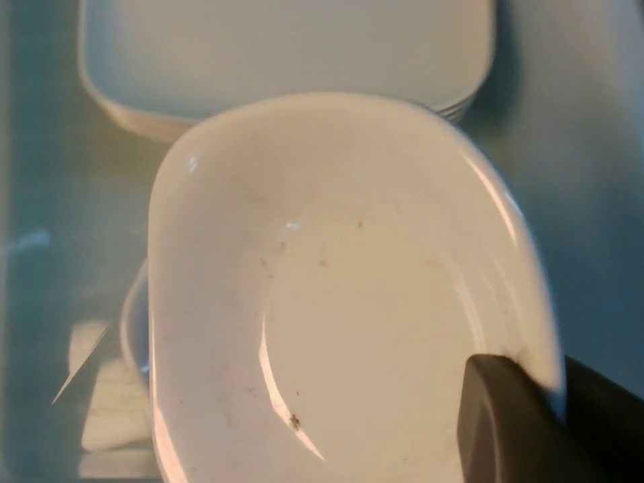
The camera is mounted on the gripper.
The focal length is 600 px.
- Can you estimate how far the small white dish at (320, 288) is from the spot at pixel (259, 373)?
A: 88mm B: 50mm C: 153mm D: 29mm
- D: 29mm
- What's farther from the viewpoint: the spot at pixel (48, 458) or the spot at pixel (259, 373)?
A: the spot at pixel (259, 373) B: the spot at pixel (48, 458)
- B: the spot at pixel (48, 458)
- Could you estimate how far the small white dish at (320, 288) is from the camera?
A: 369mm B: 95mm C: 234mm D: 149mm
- D: 149mm
